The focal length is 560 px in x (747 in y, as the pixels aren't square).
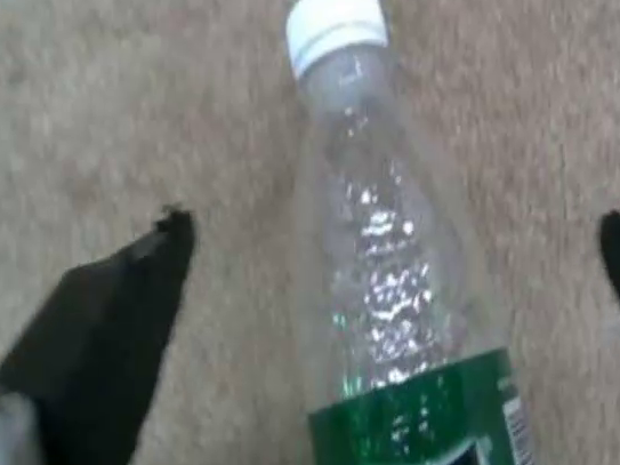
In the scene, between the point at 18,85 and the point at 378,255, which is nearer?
the point at 378,255

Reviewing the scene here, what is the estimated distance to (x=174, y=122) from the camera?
204 mm

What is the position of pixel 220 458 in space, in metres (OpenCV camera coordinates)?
(-0.029, 0.056, 0.187)

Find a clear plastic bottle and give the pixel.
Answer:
(400, 310)

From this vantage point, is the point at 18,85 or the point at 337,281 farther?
the point at 18,85

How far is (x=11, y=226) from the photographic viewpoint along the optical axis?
0.653ft

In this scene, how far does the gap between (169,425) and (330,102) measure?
96 mm

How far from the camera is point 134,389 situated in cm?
9.9

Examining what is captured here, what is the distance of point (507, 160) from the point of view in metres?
0.201

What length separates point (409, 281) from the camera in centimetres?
13.8

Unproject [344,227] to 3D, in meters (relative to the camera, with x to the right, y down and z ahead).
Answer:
(0.010, -0.001, 0.149)

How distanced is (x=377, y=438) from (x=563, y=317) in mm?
97

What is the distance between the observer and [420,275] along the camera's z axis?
0.138 metres

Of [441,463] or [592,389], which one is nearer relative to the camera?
[441,463]

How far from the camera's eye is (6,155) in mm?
203

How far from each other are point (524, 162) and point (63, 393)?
17.0 centimetres

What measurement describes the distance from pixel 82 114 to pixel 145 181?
1.15 inches

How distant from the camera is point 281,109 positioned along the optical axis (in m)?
0.204
